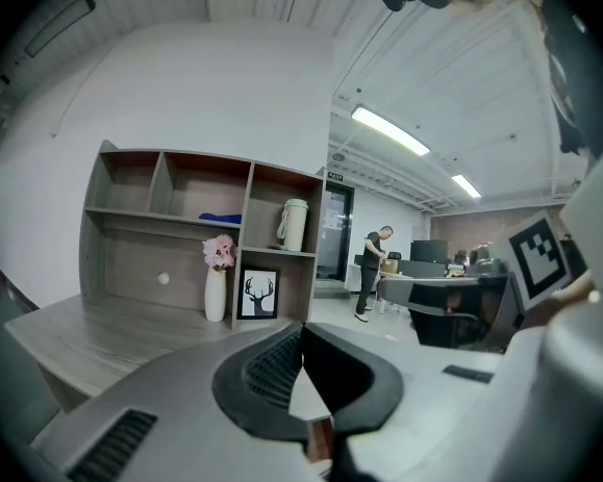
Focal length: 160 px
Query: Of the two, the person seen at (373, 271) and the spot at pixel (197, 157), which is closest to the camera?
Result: the spot at pixel (197, 157)
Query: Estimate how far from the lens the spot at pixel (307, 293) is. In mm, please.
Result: about 552 mm
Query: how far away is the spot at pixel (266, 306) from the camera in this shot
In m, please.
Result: about 0.572 m
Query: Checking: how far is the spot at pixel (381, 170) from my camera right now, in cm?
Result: about 281.6 cm
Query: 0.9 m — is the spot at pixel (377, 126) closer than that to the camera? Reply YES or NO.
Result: NO
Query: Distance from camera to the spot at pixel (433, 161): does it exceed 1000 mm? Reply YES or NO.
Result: YES
